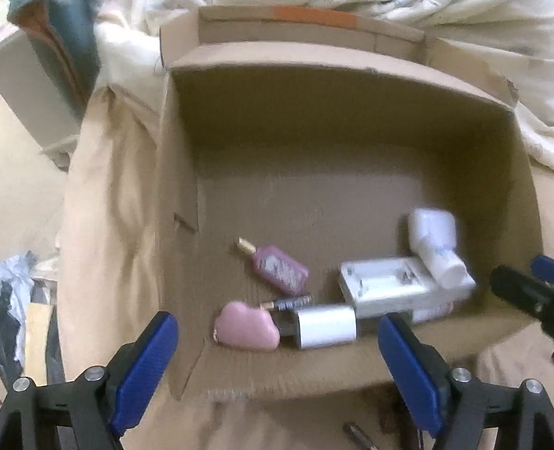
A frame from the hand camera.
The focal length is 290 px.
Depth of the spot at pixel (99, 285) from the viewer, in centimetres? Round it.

23cm or so.

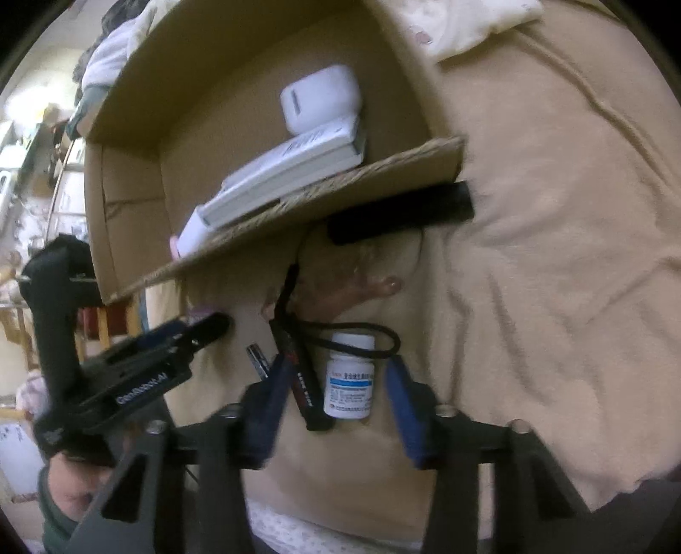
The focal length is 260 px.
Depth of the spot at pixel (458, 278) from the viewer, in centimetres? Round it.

13cm or so.

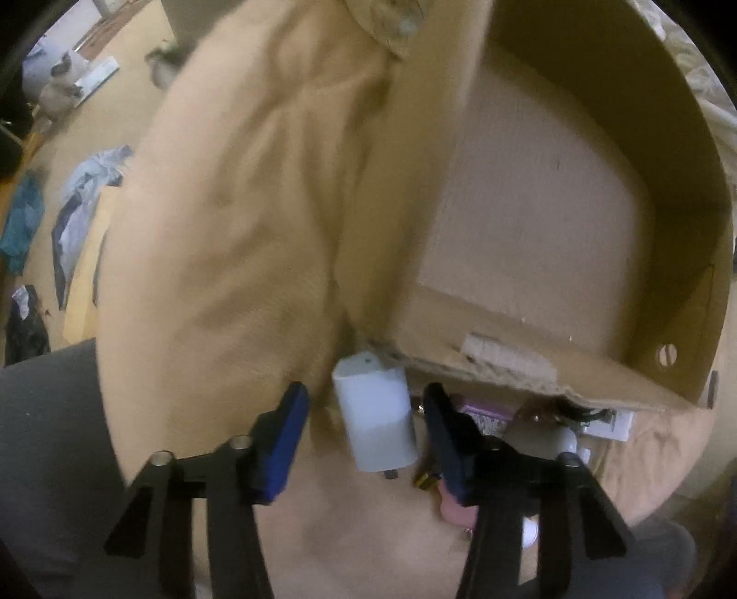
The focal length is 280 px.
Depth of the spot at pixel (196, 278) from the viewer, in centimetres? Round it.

12cm or so.

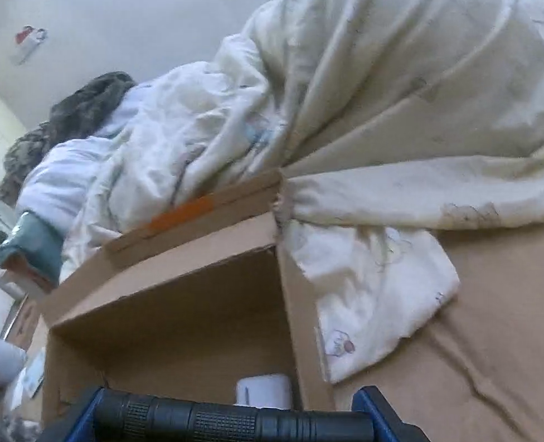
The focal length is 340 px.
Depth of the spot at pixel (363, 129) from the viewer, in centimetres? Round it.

40cm or so.

